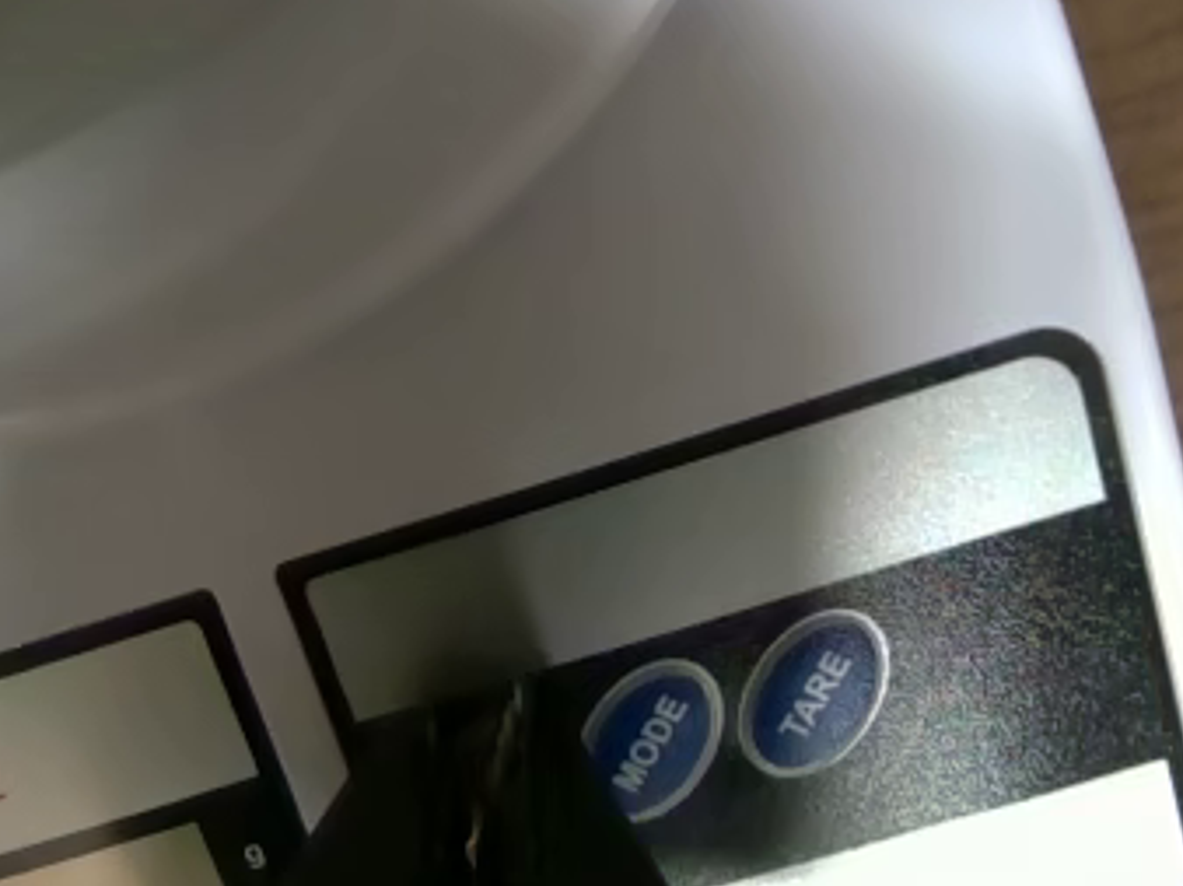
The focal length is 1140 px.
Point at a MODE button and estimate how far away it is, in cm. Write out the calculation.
Pixel: (645, 733)
Edges: (627, 680), (694, 787)
Size in the image = sqrt((694 - 627)^2 + (787 - 680)^2) = 126 px
True size ≈ 1.1 cm
Depth = focal length * true size / size in the image = 1140 * 1.1 / 126 = 10.0 cm
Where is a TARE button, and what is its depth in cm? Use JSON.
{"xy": [817, 695], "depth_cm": 9.4}
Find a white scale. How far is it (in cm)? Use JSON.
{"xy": [404, 383], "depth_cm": 9.1}
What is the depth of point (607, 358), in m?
0.091
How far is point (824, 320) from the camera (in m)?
0.090
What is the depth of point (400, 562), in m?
0.093
